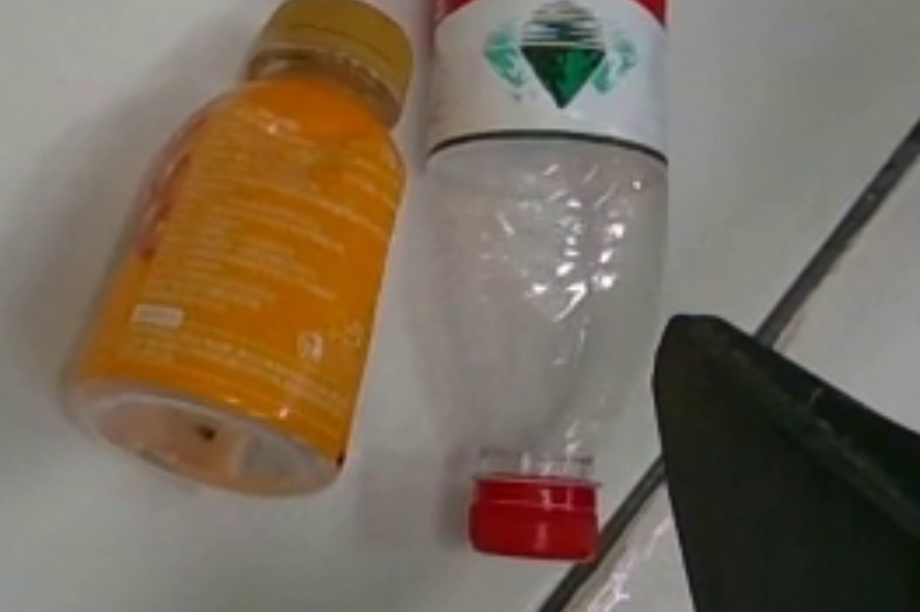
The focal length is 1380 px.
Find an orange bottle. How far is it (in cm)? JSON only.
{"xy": [229, 340], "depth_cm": 28.5}
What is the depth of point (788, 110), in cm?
45.2
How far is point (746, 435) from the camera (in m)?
0.117
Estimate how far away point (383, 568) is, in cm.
35.8
